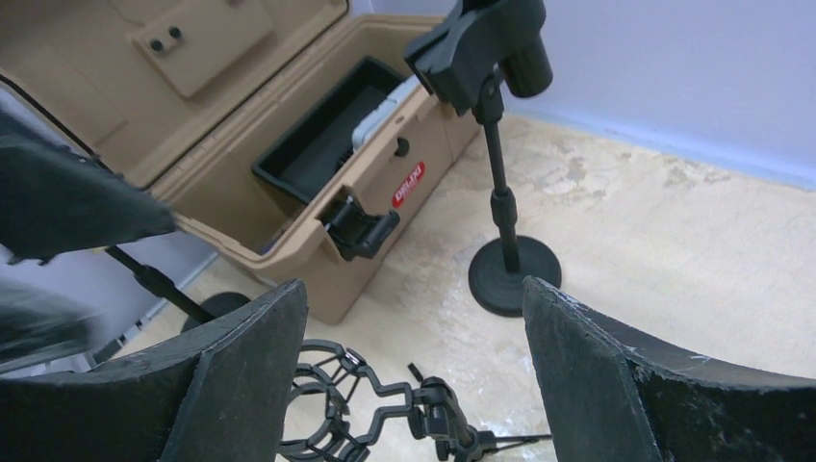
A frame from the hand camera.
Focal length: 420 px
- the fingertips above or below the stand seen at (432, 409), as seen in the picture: above
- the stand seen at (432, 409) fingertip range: 12.8 cm
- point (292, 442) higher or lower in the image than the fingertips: lower
